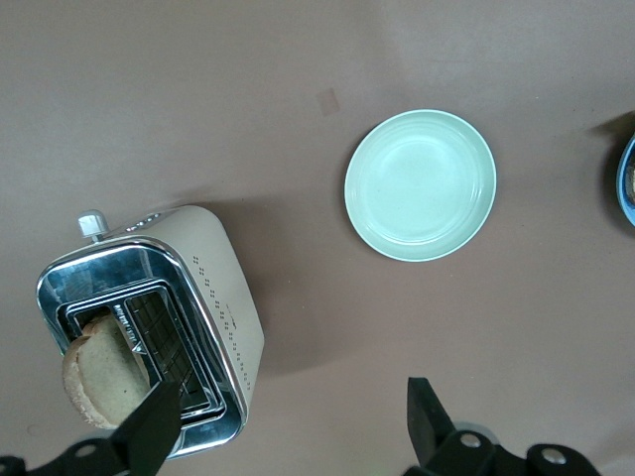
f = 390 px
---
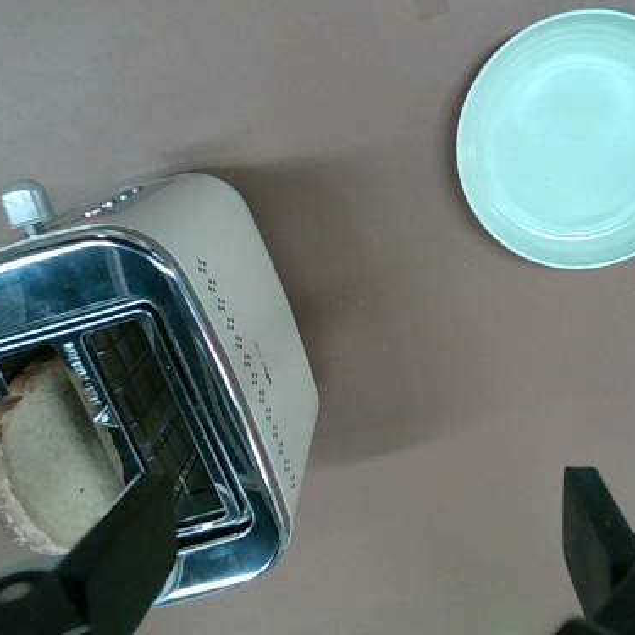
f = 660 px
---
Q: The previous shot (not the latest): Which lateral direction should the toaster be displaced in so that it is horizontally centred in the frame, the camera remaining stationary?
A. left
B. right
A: B
